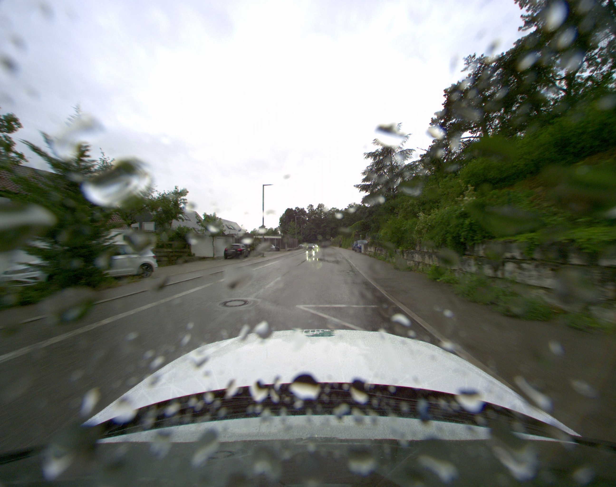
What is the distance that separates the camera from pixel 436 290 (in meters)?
6.81

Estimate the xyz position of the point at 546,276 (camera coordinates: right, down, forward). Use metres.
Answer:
(4.66, 0.69, 4.60)

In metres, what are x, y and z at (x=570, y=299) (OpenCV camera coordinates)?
(4.56, 1.00, 4.06)

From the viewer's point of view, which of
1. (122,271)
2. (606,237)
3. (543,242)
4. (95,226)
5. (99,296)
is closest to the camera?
(606,237)

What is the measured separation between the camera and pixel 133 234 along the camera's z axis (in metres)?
11.9

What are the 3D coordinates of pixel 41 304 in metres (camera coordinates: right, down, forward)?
(-6.64, 1.52, 5.65)

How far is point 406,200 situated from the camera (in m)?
20.8

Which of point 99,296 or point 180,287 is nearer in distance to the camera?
point 99,296

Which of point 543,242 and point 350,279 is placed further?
point 350,279

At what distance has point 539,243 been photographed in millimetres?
4791

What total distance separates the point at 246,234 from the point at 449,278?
3073 centimetres

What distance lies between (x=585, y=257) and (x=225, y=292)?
832 centimetres

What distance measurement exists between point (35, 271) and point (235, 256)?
1480 centimetres

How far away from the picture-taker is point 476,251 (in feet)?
22.7

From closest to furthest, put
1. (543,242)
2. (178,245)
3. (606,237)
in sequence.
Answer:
(606,237), (543,242), (178,245)

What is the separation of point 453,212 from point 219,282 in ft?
29.2

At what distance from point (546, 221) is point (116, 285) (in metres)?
12.5

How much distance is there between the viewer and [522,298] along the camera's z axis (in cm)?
446

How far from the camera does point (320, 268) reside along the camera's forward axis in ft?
47.7

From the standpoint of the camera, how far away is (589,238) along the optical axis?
382cm

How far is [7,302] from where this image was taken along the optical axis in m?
5.22

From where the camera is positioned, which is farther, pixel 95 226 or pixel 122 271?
pixel 122 271

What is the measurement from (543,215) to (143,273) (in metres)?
13.9
